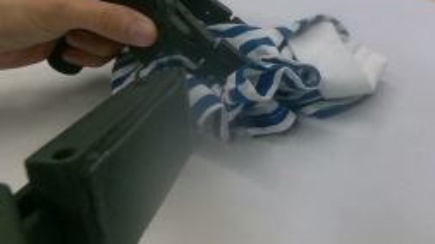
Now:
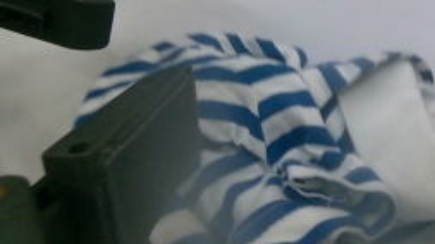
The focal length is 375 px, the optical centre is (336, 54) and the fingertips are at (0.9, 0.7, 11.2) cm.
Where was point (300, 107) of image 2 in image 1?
[265, 46]
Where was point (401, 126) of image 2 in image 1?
[327, 51]
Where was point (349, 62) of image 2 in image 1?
[294, 23]
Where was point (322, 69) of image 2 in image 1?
[277, 28]
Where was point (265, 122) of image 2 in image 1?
[248, 55]
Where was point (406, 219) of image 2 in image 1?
[332, 98]
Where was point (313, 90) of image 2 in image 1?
[272, 37]
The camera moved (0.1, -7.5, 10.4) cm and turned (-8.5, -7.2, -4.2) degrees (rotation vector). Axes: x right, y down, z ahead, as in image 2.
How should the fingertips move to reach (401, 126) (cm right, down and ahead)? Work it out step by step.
Match in image 1: (327, 51)
Lens distortion: small
With the camera's turn undone = (327, 51) rotated by (8.5, 7.2, 4.2) degrees = (377, -4)
Parallax in y = -4 − 126 = -130 px
Pixels from centre = -4 − 54 = -58 px
Depth = (focal length × move down − pixels from centre × move ahead) / parallax = (375 × (-7.5) − (-58) × 10.4) / (-130) = (-2812.5 − (-603.2)) / (-130) = -2209.3 / (-130) = 17.0 cm
Right of the camera = (x − centre x) × depth / focal length = (401 − 336) × 17.0 / 375 = 2.9 cm
Down from the camera = (y − centre y) × depth / focal length = (126 − 54) × 17.0 / 375 = 3.3 cm
From the fingertips = (right, down, depth) − fingertips = (2.9, 3.3, 17.0) − (0.9, 0.7, 11.2) = (2.0, 2.6, 5.8) cm
Between the fingers? no
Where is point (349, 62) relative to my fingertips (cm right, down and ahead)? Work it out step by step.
Match in image 1: (294, 23)
Lens distortion: small
With the camera's turn undone = (294, 23) rotated by (8.5, 7.2, 4.2) degrees = (345, -35)
Parallax in y = -35 − 62 = -97 px
Pixels from centre = -35 − 54 = -89 px
Depth = (focal length × move down − pixels from centre × move ahead) / parallax = (375 × (-7.5) − (-89) × 10.4) / (-97) = (-2812.5 − (-925.6)) / (-97) = -1886.9 / (-97) = 19.5 cm
Right of the camera = (x − centre x) × depth / focal length = (349 − 336) × 19.5 / 375 = 0.7 cm
Down from the camera = (y − centre y) × depth / focal length = (62 − 54) × 19.5 / 375 = 0.4 cm
From the fingertips = (right, down, depth) − fingertips = (0.7, 0.4, 19.5) − (0.9, 0.7, 11.2) = (-0.2, -0.3, 8.3) cm
Between the fingers? no
